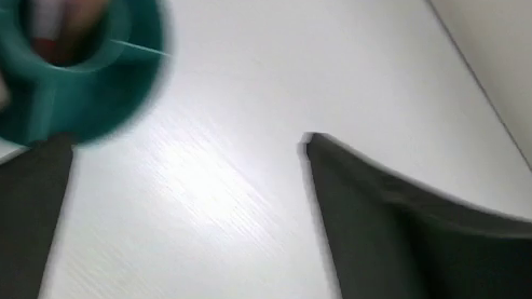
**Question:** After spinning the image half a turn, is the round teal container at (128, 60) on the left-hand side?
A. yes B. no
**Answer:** B

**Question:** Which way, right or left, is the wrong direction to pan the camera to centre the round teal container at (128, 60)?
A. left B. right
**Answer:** B

